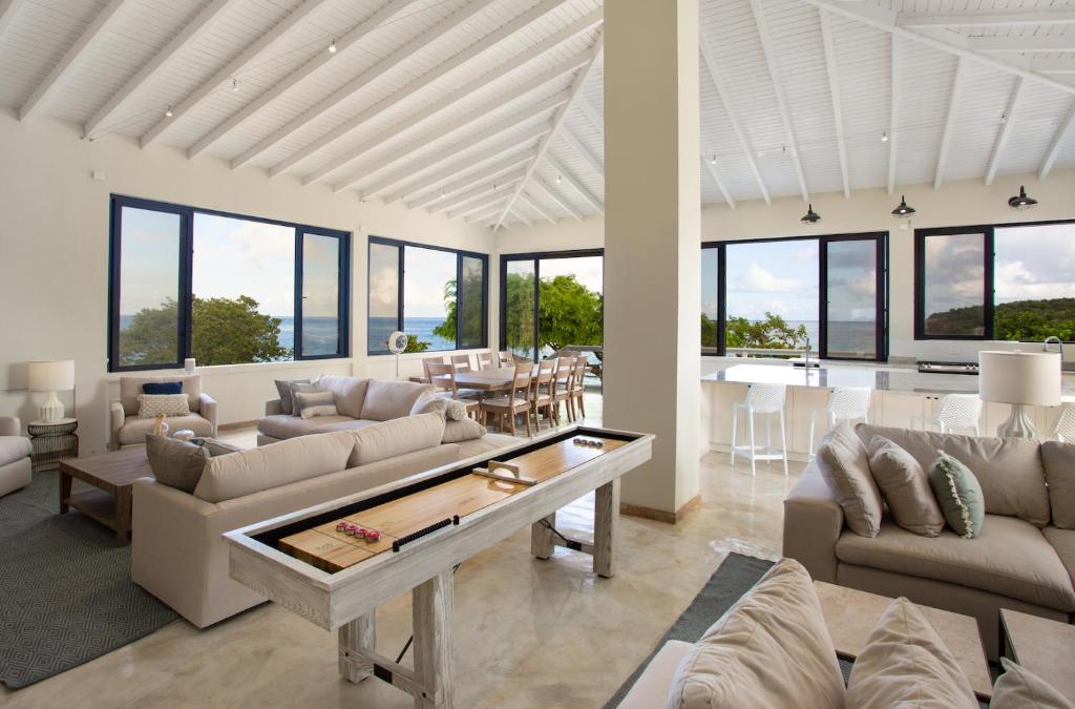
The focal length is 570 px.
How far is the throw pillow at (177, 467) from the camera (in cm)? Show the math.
Edges: (146, 455), (209, 455)
Physical size ~ 31.1 cm
Size in the image = 209 - 146 = 63 px
Depth = focal length * physical size / size in the image = 570 * 31.1 / 63 = 281.4 cm
